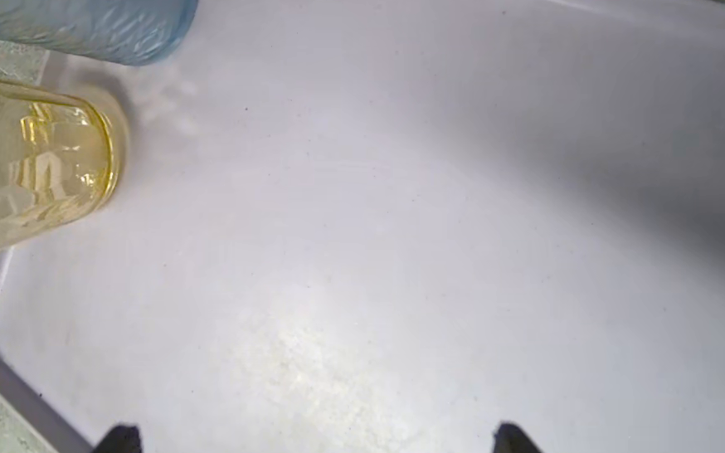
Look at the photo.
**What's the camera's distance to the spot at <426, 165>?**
22.2 centimeters, roughly.

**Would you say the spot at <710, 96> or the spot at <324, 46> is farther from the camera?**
It's the spot at <324, 46>.

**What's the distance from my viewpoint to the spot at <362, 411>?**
Roughly 23.5 centimeters from the viewpoint.

